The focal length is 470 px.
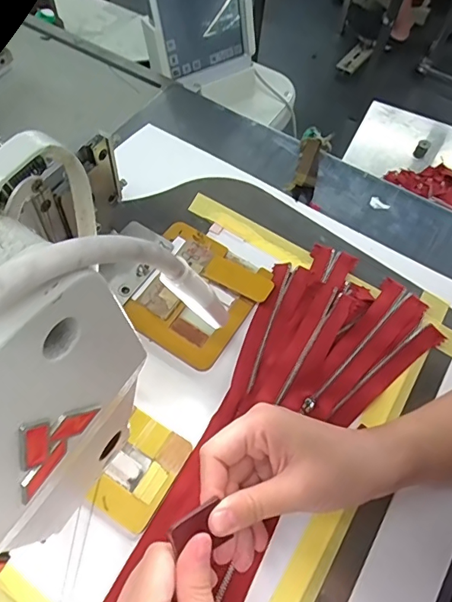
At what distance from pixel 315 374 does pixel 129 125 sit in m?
0.350

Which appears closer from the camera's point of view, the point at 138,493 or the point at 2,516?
the point at 2,516

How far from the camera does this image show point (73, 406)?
156 millimetres

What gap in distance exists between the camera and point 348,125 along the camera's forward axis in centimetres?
218.3

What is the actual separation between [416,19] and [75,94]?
2454 millimetres

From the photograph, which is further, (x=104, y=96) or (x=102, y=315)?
(x=104, y=96)

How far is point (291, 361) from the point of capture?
15.16 inches

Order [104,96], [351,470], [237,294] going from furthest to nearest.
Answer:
[104,96]
[237,294]
[351,470]

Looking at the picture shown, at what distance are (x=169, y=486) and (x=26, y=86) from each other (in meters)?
0.501

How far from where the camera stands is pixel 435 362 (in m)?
0.402

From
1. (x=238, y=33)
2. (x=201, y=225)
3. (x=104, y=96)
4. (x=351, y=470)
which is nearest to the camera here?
(x=351, y=470)

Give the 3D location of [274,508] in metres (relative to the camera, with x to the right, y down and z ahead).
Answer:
(0.027, 0.117, 0.271)

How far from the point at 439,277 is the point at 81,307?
0.394 m

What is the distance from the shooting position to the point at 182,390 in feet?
1.235

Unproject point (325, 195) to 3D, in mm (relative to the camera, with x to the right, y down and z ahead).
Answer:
(104, -112, 495)

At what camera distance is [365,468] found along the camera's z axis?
0.931 feet

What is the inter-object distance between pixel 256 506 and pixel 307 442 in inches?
1.86

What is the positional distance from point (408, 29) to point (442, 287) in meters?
2.379

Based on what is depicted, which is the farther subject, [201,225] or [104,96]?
[104,96]

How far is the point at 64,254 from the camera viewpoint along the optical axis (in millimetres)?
120

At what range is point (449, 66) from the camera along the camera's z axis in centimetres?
222.3

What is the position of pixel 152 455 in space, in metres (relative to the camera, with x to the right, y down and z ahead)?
(-0.055, 0.114, 0.346)

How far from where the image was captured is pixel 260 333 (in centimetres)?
40.0
